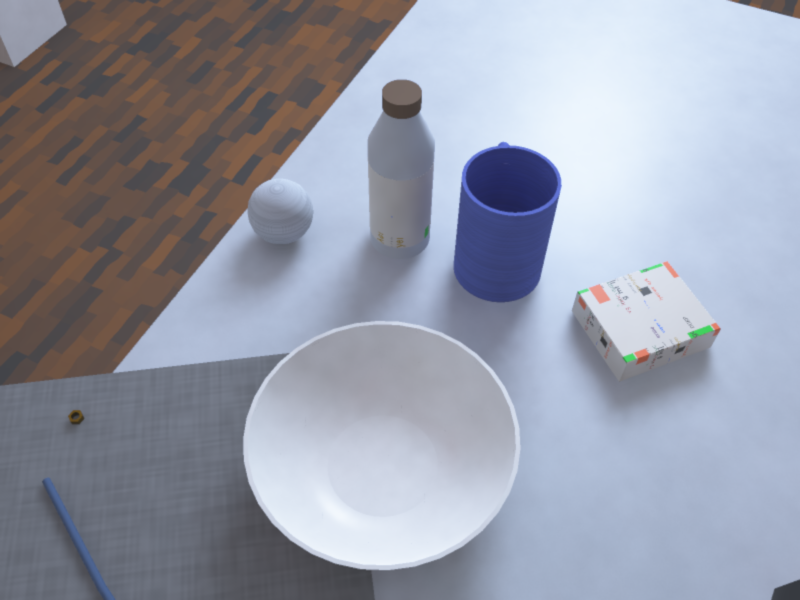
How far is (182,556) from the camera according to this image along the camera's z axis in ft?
1.822

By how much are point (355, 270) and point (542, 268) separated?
160 mm

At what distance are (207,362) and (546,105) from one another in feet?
1.443

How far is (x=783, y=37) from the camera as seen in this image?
92.1 centimetres

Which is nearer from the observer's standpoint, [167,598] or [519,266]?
[167,598]

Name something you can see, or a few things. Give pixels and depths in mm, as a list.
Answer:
- bowl (381, 445): 603 mm
- ball (280, 211): 685 mm

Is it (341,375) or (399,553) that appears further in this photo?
(341,375)

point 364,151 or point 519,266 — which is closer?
point 519,266

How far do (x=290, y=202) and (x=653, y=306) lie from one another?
0.309 m

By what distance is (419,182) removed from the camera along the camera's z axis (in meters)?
0.650

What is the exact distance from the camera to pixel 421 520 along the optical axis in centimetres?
56.6

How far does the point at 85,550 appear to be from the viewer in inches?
21.73

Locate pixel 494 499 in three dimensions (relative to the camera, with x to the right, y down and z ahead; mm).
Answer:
(62, 131, 537)

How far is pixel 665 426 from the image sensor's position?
2.036 feet

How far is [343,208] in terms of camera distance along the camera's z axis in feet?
2.476

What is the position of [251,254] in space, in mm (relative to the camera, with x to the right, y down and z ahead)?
(-131, -40, 720)

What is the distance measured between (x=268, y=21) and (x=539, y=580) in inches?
89.79

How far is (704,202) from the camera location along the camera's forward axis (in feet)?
2.505
